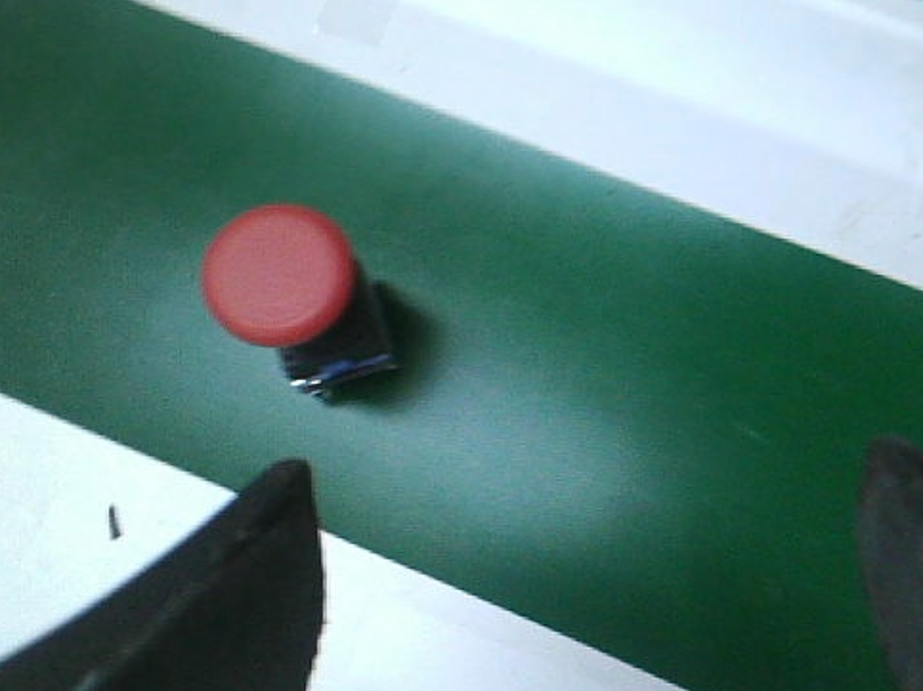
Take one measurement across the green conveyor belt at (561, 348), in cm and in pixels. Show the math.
Real size ≈ 13.7 cm
Endpoints: (472, 592), (623, 184)
Apparent size = √((623 − 472)² + (592 − 184)²) = 435 px
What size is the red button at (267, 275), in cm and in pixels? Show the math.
Real size ≈ 3.5 cm
Endpoints: (203, 275), (354, 275)
Apparent size = 354 − 203 = 151 px
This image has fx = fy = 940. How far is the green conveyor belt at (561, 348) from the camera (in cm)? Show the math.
Depth = focal length × real size / apparent size = 940 × 13.7 / 435 = 29.6 cm
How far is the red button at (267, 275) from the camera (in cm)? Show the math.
Depth = focal length × real size / apparent size = 940 × 3.5 / 151 = 21.8 cm
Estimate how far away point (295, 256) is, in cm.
22.3
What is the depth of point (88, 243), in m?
0.31
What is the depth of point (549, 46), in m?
0.41
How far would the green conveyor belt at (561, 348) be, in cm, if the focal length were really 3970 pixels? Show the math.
Depth = focal length × real size / apparent size = 3970 × 13.7 / 435 = 125.0 cm
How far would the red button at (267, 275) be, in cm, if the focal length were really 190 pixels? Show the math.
Depth = focal length × real size / apparent size = 190 × 3.5 / 151 = 4.4 cm
